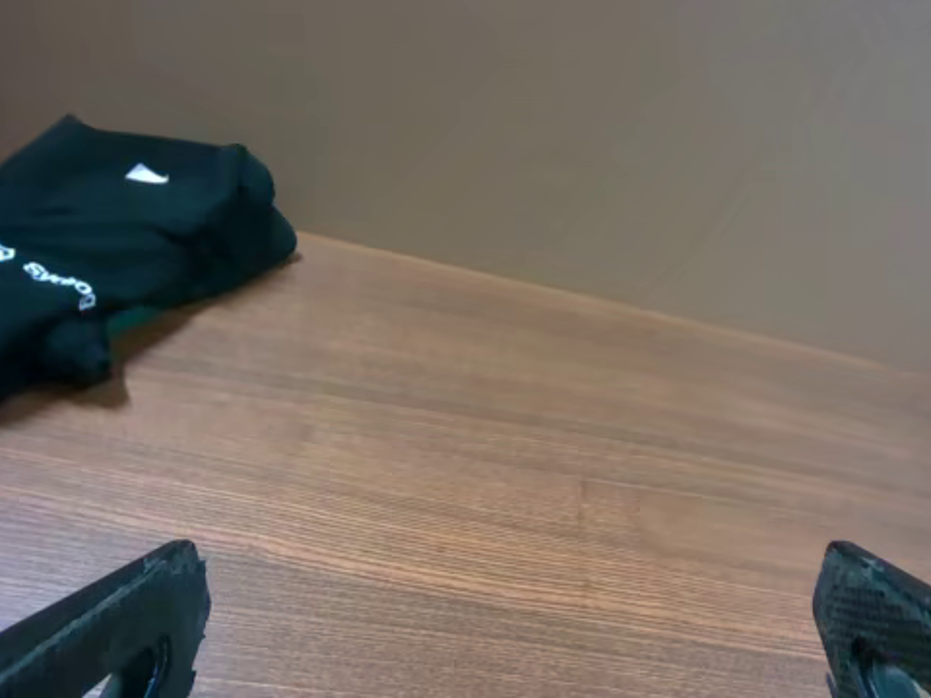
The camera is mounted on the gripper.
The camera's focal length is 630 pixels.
L/R of the cloth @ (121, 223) w.r.t. gripper:
Left
the cloth approach depth from fingertips:
13.6 in
